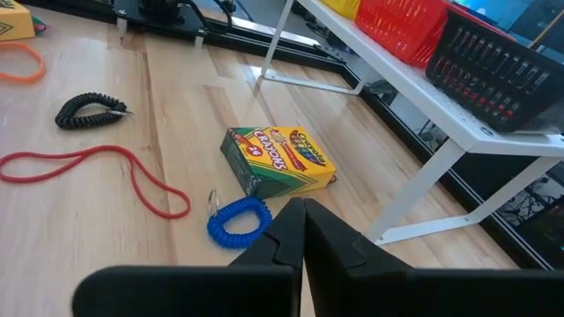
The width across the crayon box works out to 4.2 in.
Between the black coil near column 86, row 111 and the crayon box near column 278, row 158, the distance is 7.1 in.
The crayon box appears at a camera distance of 10.7 in.
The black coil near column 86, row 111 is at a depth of 10.2 in.
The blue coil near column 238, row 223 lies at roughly 9.2 in from the camera.
